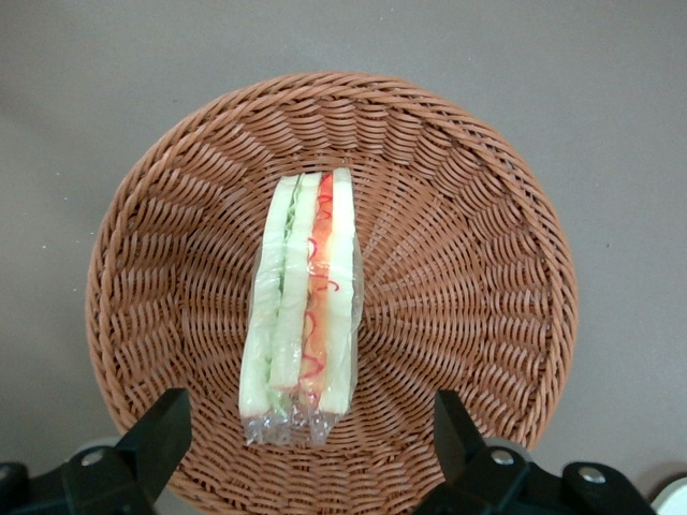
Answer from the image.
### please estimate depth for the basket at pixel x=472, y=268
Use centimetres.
28.6 cm

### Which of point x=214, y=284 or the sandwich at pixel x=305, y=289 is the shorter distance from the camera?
The sandwich at pixel x=305, y=289

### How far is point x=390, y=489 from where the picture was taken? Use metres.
0.281 m

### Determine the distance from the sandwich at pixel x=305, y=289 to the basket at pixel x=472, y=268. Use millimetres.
135 mm

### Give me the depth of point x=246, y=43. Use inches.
11.0 in

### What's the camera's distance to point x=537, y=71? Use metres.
0.283 m

